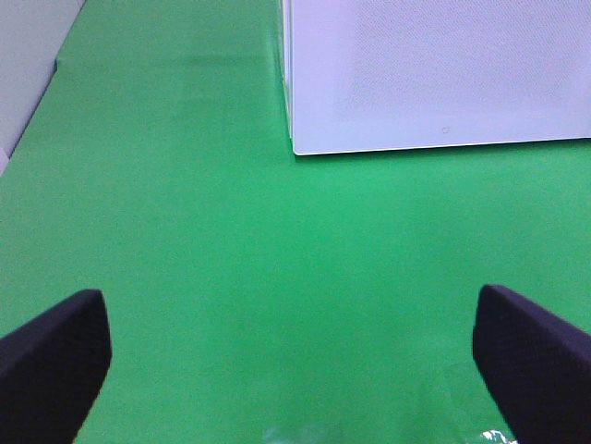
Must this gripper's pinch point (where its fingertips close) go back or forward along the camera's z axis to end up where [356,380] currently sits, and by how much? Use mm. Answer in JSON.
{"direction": "forward", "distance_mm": 258}

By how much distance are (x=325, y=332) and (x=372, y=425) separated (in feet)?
0.275

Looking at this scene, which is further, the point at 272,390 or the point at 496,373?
the point at 272,390

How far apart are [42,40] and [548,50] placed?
692 mm

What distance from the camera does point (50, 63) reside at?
72.3 centimetres

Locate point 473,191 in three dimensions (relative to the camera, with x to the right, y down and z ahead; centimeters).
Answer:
(20.6, -1.2, 52.6)

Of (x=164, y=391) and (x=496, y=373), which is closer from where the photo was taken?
(x=496, y=373)

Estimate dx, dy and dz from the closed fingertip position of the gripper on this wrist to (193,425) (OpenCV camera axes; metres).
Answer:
(-0.078, 0.142, 0.238)

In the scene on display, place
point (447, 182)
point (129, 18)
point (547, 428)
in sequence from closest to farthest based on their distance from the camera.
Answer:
point (547, 428) → point (447, 182) → point (129, 18)

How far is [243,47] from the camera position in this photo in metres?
0.755

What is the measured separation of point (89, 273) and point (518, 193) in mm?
470

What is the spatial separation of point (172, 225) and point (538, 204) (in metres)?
0.405

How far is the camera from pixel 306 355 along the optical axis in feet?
1.297

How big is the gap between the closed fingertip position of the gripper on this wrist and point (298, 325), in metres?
0.305

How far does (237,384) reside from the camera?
379 millimetres

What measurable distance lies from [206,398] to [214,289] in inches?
4.05

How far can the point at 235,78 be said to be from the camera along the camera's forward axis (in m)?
0.693

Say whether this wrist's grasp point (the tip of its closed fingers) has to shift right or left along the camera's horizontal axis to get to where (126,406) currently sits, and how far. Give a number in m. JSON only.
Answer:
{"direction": "left", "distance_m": 0.134}

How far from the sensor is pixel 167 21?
821mm

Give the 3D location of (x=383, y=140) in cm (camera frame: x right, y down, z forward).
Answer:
(10.9, -7.5, 55.5)

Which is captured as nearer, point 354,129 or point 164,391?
point 164,391

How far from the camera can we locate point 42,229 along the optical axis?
0.496m

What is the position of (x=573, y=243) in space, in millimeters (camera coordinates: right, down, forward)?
(287, 43, 471)

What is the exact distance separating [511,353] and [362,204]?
1.352 ft

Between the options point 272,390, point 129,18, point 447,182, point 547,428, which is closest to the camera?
point 547,428

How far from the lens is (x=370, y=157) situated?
1.864 ft

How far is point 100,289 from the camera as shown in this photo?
444 mm
